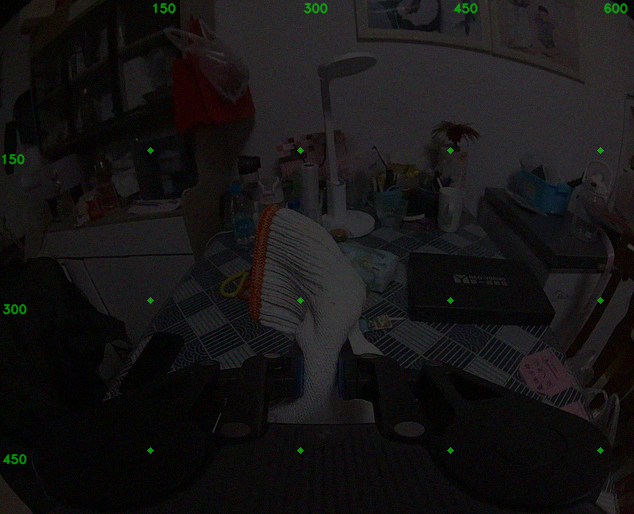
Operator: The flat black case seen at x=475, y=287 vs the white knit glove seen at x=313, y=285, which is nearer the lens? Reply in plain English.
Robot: Comparing the flat black case seen at x=475, y=287 with the white knit glove seen at x=313, y=285, the nearer to the camera is the white knit glove.
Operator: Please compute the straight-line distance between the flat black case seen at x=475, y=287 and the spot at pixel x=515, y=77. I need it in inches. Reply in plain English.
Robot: A string stretched from the flat black case seen at x=475, y=287 to the spot at pixel x=515, y=77 would measure 36.5 inches.
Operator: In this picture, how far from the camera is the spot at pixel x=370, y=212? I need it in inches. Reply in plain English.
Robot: In this image, the depth of the spot at pixel x=370, y=212 is roughly 38.2 inches.
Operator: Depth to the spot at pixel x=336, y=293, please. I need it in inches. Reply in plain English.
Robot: The depth of the spot at pixel x=336, y=293 is 5.1 inches.
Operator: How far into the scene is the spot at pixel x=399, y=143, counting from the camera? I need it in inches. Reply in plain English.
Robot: From where the picture was taken, the spot at pixel x=399, y=143 is about 40.1 inches away.
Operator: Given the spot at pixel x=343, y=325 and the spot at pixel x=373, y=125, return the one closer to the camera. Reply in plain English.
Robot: Between the spot at pixel x=343, y=325 and the spot at pixel x=373, y=125, the one more in the foreground is the spot at pixel x=343, y=325.
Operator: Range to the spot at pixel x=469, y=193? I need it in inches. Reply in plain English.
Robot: The scene depth at the spot at pixel x=469, y=193 is 43.0 inches.
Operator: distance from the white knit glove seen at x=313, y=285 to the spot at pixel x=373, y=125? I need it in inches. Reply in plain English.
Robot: The spot at pixel x=373, y=125 lies at a distance from the white knit glove seen at x=313, y=285 of about 40.8 inches.
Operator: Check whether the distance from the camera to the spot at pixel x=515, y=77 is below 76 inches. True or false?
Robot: True.
